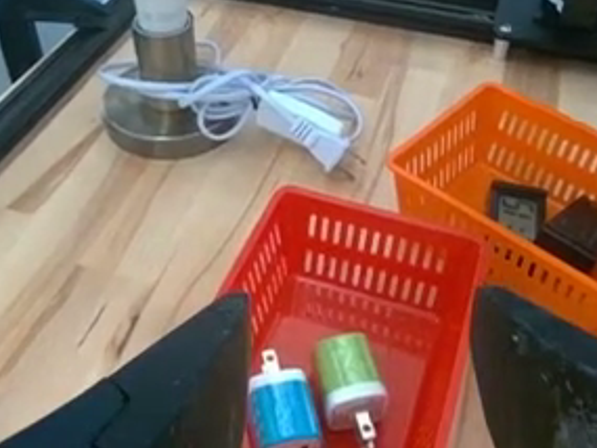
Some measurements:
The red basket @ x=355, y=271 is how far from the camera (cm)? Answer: 37.3
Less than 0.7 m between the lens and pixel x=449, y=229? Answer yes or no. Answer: yes
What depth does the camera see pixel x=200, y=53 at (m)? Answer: 0.534
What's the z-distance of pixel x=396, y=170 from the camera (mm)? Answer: 374
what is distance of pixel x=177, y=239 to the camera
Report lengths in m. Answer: 0.412
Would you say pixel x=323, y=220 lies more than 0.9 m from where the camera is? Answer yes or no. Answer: no
